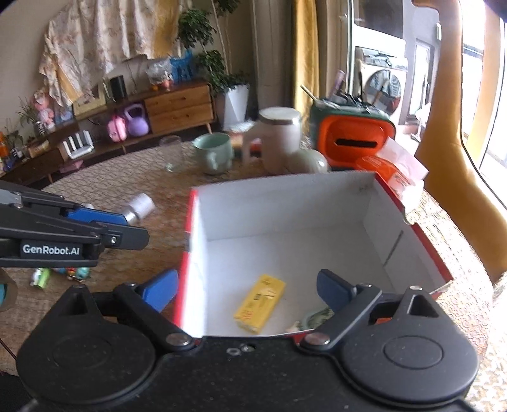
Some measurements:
Q: For my lab report, what is the width of the yellow pack seen at 260,303, in cm? Answer in a sentence.
A: Edge to edge, the yellow pack seen at 260,303 spans 3.6 centimetres.
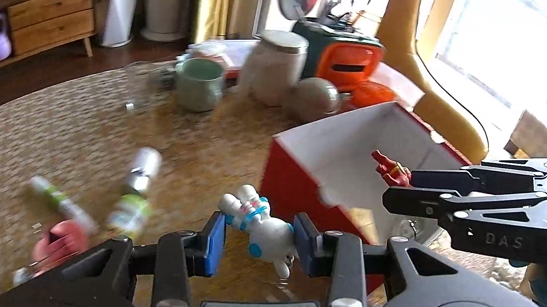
Q: For my lab report, what is the width of the green mug seen at 198,83, in cm? Answer in a sentence.
A: Edge to edge, the green mug seen at 198,83 spans 8.7 centimetres.
